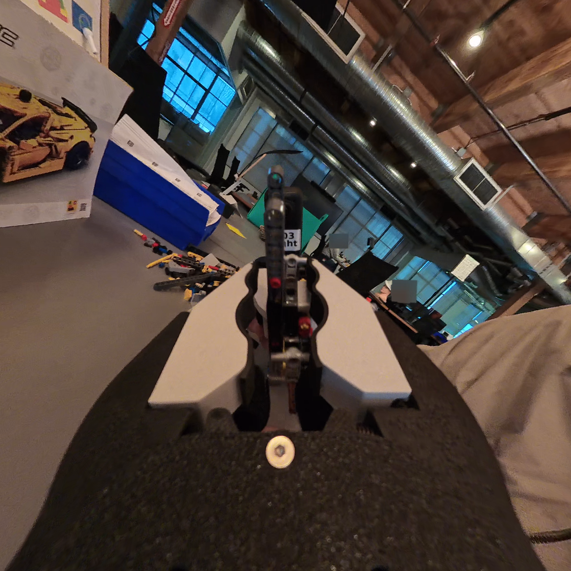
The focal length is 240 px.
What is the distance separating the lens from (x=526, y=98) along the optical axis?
2.645m

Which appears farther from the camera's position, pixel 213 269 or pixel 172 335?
pixel 213 269

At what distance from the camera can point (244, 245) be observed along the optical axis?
0.859 m

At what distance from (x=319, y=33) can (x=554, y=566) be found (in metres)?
3.960

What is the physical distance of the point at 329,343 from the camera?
0.263 feet

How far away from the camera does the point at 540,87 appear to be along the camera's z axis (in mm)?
2177

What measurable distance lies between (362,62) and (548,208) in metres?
3.474

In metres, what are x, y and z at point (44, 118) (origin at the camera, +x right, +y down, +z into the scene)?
(-0.234, -0.163, 0.233)

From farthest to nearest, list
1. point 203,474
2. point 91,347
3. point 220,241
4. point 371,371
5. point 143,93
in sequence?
1. point 143,93
2. point 220,241
3. point 91,347
4. point 371,371
5. point 203,474

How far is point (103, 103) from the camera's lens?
0.949 feet

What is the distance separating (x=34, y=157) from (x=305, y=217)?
126.9 cm

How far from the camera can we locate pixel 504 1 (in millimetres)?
2135

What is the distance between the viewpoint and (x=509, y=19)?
221.0 centimetres

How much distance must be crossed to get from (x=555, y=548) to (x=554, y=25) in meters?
3.688

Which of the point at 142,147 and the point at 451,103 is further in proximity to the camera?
the point at 451,103

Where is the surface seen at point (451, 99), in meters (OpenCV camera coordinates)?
(2.291, -2.557, 3.298)

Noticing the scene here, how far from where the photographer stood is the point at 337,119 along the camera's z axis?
462.7 cm
